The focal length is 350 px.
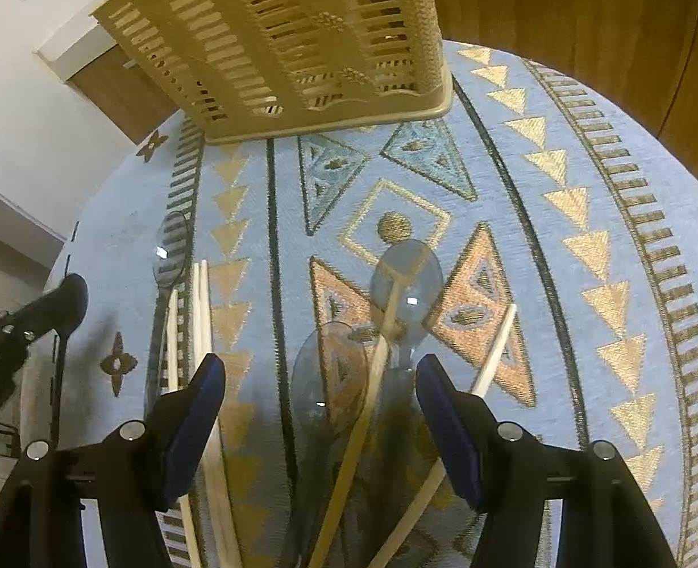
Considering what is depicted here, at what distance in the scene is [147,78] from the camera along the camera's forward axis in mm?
435

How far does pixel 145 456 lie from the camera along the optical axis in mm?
66

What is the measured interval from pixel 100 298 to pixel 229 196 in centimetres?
13.8

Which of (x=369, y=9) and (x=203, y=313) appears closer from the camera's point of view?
(x=369, y=9)

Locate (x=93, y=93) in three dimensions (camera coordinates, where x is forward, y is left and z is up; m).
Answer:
(0.451, 0.470, 0.357)

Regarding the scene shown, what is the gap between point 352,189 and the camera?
0.193m

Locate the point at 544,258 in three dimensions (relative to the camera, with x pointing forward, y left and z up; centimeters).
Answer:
(15.0, -9.5, 1.2)

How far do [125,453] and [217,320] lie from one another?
129mm

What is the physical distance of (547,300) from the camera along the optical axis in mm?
143

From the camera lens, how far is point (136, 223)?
0.803 feet

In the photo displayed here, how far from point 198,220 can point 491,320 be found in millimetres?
191

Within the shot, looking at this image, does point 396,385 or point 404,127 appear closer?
point 396,385

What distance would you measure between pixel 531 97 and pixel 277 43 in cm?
16.0

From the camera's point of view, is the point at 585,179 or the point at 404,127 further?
the point at 404,127

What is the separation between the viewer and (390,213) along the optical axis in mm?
181

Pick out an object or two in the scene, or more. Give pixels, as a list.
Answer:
- clear spoon (331, 379)

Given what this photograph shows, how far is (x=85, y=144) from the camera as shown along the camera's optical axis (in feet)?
1.585

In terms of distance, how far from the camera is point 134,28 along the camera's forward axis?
13.4cm
